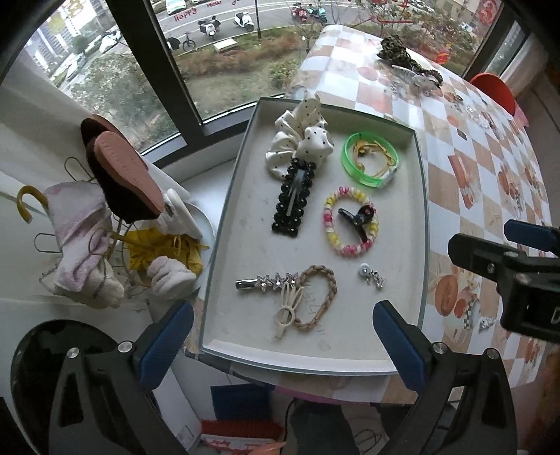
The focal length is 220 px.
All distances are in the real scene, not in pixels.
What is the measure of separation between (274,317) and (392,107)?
0.356 meters

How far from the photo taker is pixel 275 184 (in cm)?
23.7

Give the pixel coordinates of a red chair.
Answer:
[497,91]

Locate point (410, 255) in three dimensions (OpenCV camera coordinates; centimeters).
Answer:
(14.8, 1.8, 21.9)

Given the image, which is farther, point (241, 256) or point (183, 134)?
point (183, 134)

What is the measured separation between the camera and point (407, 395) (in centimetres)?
18.1

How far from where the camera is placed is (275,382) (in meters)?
0.195

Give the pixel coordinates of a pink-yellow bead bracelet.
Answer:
[331,231]

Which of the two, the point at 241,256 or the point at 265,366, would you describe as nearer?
the point at 265,366

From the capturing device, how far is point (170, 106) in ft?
1.658

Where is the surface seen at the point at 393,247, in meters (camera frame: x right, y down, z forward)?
(0.125, 0.009, 0.221)

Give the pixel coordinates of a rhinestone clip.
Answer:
(270, 282)

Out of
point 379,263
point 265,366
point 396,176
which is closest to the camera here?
point 265,366

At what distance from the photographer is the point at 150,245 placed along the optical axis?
0.701 meters

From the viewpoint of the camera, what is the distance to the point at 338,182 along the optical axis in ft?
0.775

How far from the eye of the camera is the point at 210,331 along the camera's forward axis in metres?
0.196

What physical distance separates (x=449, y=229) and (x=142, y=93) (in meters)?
1.302

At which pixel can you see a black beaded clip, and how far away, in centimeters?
(294, 199), 21.6 centimeters

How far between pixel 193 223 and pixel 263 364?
2.000 ft

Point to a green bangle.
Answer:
(370,159)

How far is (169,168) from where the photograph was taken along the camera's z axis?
2.508 ft

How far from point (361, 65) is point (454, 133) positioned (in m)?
0.221

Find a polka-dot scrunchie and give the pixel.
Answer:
(301,136)
